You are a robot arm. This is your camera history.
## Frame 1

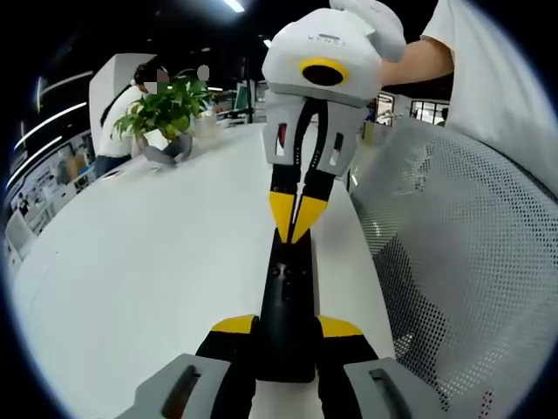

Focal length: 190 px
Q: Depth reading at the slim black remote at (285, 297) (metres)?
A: ~0.129 metres
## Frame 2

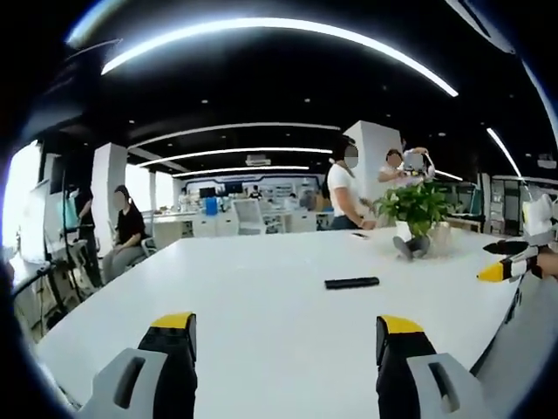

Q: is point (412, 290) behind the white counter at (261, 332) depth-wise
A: yes
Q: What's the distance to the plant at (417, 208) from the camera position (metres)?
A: ~0.622 metres
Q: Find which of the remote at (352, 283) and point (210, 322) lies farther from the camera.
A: the remote at (352, 283)
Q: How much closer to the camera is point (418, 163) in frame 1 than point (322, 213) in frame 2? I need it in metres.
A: 2.651 metres
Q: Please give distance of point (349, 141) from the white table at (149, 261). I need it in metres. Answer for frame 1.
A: ~0.238 metres
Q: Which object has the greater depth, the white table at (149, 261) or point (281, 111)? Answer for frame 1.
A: the white table at (149, 261)
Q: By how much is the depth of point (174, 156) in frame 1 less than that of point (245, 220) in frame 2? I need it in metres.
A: 1.778 metres
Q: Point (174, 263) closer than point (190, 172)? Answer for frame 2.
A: yes
